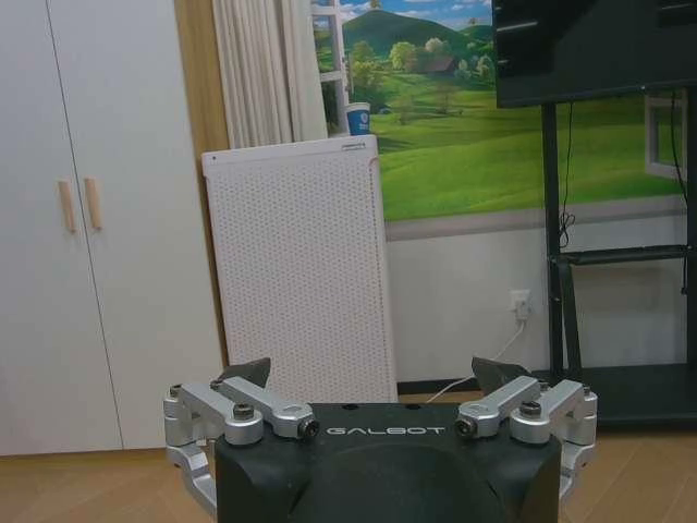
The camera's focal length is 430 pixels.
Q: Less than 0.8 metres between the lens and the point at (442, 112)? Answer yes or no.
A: No
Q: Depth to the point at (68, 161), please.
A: Estimated at 1.33 metres.
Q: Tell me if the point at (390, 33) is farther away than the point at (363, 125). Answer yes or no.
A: Yes
